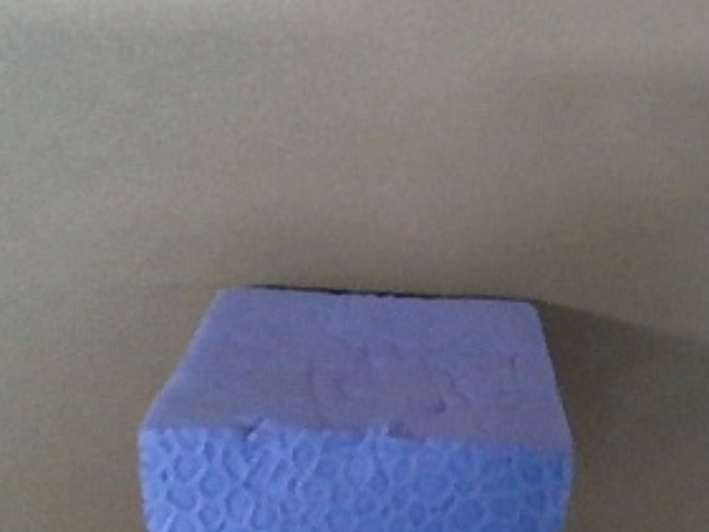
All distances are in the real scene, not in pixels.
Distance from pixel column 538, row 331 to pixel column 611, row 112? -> Around 4.2 cm, point to point.
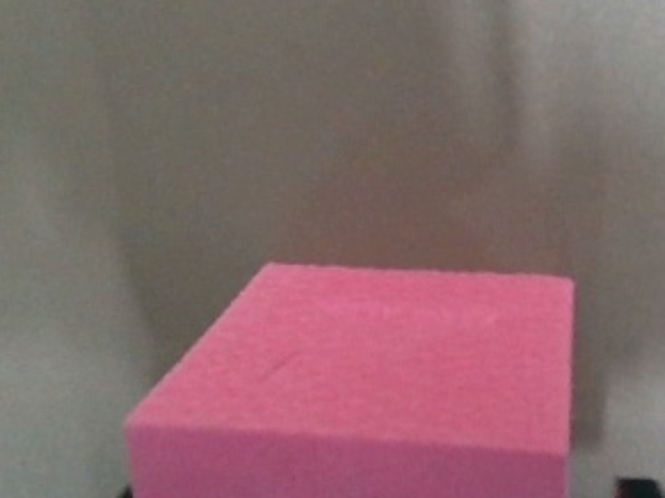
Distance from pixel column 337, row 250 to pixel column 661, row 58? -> Around 6.9 cm, point to point.
